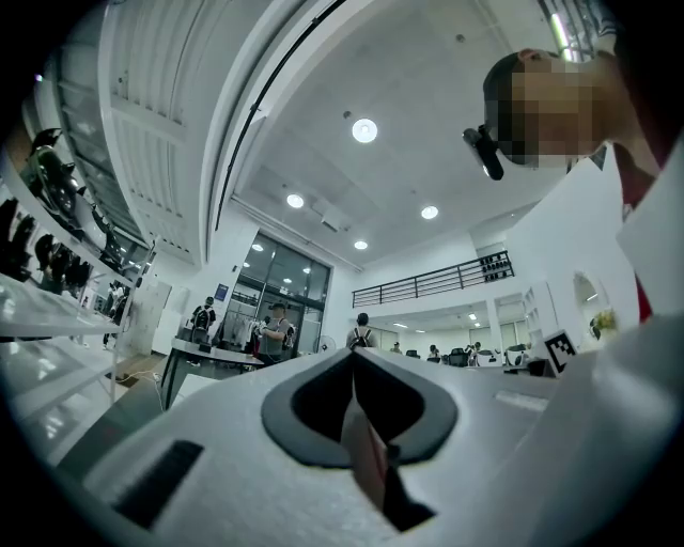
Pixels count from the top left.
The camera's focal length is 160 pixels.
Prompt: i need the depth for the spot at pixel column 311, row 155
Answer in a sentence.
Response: It's 13.7ft away.

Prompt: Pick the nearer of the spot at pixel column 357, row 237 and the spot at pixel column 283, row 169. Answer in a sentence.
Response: The spot at pixel column 283, row 169 is the nearer one.

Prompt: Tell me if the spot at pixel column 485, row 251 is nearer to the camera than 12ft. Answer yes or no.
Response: No

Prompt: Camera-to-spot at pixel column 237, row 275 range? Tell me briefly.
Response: 14.5ft, roughly.

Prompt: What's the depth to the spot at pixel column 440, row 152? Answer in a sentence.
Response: It's 11.8ft away.

